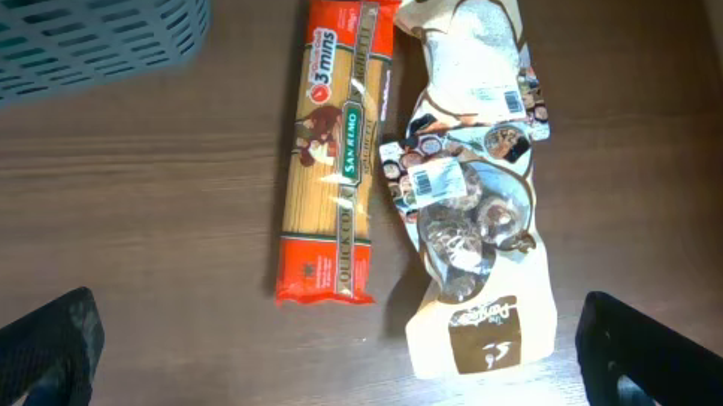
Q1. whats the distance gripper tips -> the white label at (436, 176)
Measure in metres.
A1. 0.382

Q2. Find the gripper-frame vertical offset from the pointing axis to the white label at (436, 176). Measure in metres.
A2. 0.156 down

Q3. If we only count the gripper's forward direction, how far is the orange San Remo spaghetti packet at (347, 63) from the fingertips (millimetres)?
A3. 380

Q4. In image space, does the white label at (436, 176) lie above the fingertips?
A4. yep

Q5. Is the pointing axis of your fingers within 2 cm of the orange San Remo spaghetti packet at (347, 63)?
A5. nope

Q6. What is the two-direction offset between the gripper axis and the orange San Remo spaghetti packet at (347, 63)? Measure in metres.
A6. 0.003 right, then 0.056 down

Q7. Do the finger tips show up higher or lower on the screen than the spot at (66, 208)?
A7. lower

